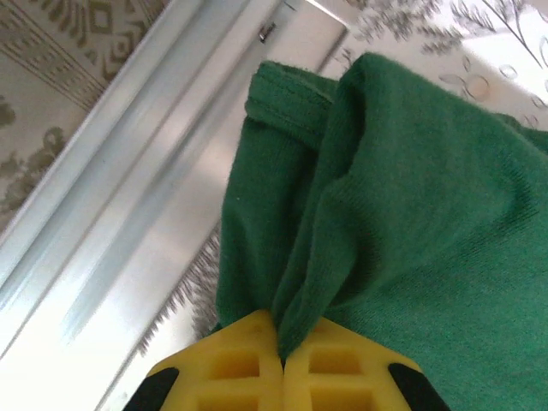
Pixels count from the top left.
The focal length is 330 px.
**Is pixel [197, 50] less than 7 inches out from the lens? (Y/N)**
Y

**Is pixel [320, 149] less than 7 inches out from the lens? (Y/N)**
Y

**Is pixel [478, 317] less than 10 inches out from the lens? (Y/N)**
Y

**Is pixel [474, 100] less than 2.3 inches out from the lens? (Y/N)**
N

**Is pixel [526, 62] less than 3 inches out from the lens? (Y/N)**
N

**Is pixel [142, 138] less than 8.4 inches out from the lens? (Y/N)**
Y

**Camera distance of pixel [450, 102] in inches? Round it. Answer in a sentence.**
I'd say 4 inches.

